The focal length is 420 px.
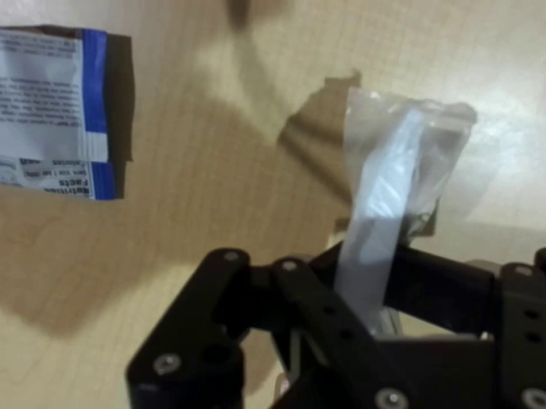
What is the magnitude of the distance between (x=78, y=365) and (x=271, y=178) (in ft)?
0.494

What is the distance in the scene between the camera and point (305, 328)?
0.315 ft

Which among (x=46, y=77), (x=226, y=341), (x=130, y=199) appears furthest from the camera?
(x=130, y=199)

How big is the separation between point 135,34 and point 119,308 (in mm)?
133

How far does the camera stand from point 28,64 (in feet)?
0.550

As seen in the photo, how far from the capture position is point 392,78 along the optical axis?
6.80 inches

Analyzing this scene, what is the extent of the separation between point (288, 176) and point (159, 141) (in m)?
0.060

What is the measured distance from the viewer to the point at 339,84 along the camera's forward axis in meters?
0.175

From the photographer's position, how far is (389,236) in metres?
0.126

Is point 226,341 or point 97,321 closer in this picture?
point 226,341

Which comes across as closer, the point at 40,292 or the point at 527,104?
the point at 527,104

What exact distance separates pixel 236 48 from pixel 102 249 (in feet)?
0.381

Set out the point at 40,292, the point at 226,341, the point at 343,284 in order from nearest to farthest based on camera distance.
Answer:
the point at 226,341 < the point at 343,284 < the point at 40,292

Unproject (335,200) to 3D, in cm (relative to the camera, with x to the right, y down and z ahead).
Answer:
(2.9, -0.2, 19.1)

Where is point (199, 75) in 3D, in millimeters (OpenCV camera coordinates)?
(-31, -55, 179)

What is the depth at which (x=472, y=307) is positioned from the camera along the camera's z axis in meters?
0.096

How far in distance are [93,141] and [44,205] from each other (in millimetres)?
48

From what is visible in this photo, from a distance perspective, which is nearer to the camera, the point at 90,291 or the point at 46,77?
the point at 46,77

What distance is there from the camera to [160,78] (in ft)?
0.592

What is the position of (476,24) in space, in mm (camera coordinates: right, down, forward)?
(82, -72, 164)

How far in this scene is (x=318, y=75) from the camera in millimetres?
175

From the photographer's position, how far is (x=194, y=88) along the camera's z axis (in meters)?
0.181

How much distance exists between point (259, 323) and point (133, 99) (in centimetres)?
12.7
